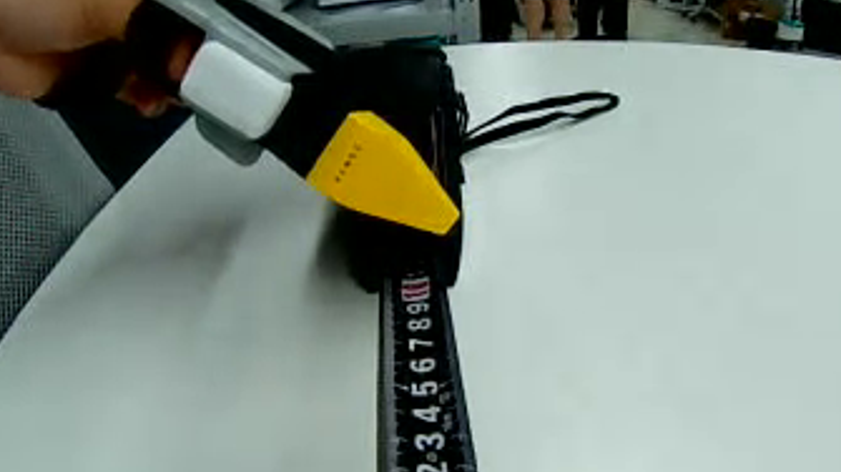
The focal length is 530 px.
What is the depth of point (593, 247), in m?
0.224
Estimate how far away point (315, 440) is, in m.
0.153
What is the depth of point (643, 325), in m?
0.183
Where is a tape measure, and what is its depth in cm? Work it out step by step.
Location: (428, 453)
Endpoints: (379, 425), (466, 412)
Size in pixels = sqrt((466 - 379)**2 + (425 - 412)**2) = 88 px
Physical size ~ 2.4 cm
Depth = focal length * physical size / size in pixels = 530 * 2.4 / 88 = 14.5 cm
